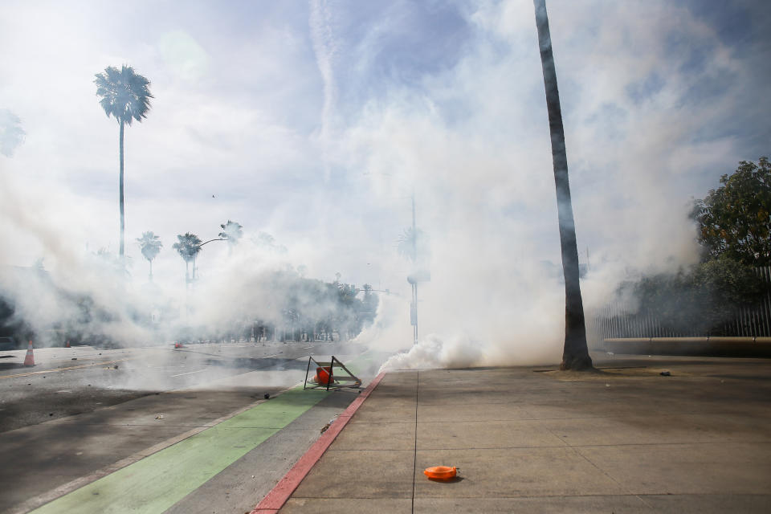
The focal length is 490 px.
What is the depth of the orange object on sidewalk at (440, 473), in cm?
434.8
